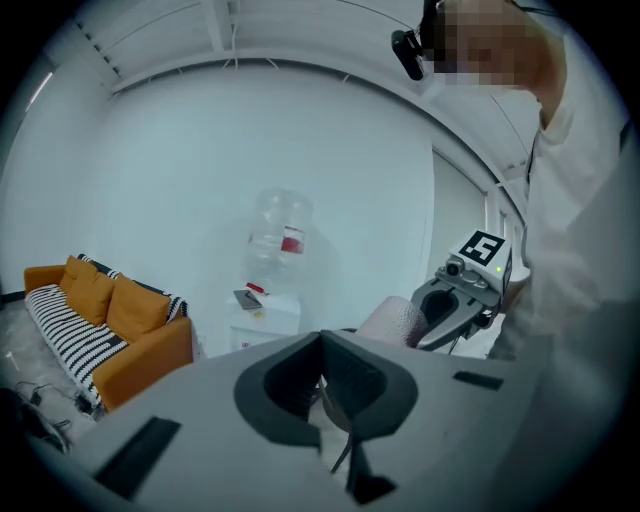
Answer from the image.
> Is the gap between the camera and the surface at (428, 302) smaller than 10 cm?
no
> I'm trying to figure out if the surface at (271, 255) or the surface at (231, 253) is closer to the camera. Which?
the surface at (271, 255)
> How far off is the surface at (244, 172) from the surface at (415, 137), in centimetres? Roughly is fine.
147 cm
